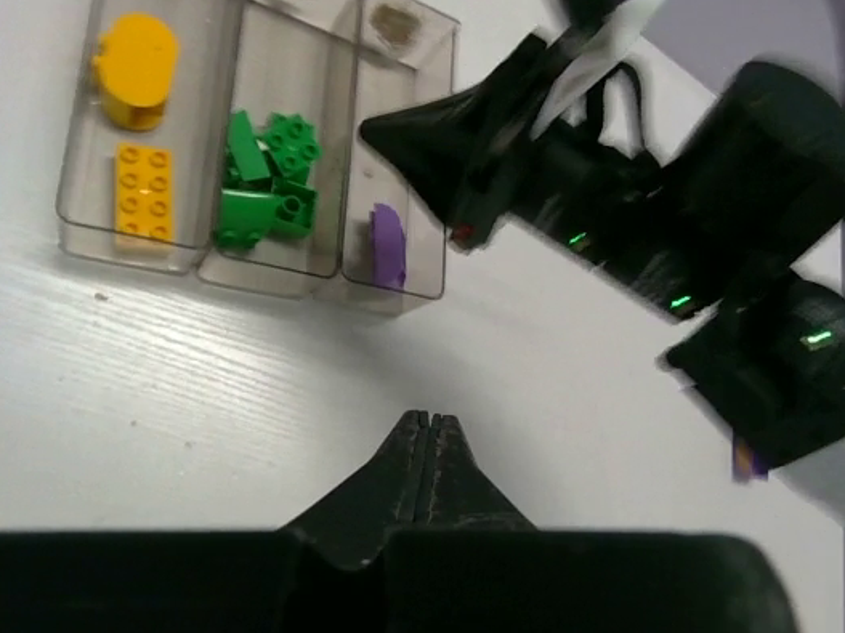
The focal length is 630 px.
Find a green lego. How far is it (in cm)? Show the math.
Position in the image: (244, 149)
Edge pixels: (231, 120), (256, 182)
Span in the image = √((256 - 231)² + (182 - 120)²) = 67 px
Real span ≈ 4.5 cm
Distance = focal length · real span / span in the image = 630 · 4.5 / 67 = 42.3 cm
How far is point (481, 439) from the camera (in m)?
0.514
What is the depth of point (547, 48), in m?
0.278
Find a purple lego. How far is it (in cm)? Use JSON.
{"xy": [387, 226], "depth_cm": 45.9}
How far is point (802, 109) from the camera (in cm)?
23.1
